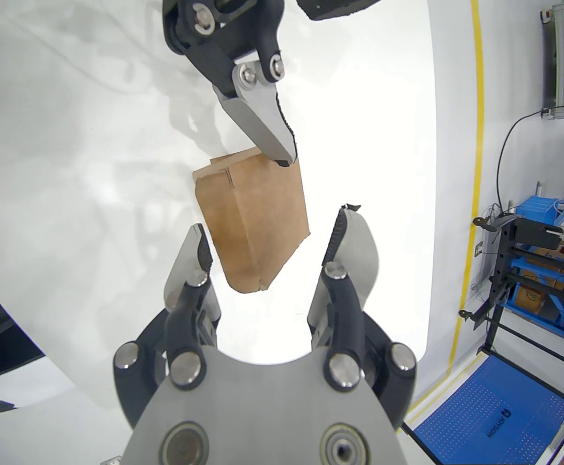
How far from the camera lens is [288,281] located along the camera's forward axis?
30.3 cm

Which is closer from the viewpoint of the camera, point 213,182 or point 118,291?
point 213,182

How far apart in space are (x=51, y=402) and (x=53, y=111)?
1.284 meters

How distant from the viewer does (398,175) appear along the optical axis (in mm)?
314

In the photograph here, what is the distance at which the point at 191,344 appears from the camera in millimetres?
64

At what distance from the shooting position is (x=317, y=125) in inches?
9.84

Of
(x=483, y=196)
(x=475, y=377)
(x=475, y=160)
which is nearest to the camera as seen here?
(x=475, y=160)

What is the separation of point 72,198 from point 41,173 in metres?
0.031

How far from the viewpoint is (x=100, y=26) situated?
164mm

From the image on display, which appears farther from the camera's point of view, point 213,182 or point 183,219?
point 183,219

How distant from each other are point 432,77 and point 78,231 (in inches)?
19.13

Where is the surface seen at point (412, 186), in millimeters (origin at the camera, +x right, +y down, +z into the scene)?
(231, -62, 330)

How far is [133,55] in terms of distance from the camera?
0.178 m

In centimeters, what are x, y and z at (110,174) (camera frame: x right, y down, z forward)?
(-15.1, -4.8, 19.9)

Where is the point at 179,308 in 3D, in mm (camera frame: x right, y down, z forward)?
(-33, 31, 77)

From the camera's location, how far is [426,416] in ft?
7.060

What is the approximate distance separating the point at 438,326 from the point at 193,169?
2.571 metres

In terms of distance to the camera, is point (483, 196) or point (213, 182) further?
point (483, 196)

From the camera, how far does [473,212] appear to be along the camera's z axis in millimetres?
1549

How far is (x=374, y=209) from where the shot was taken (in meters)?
0.318

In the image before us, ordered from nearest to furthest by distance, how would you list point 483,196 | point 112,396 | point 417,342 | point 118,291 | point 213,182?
point 213,182 → point 118,291 → point 112,396 → point 417,342 → point 483,196

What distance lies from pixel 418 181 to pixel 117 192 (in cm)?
41.3

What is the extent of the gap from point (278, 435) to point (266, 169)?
0.404ft
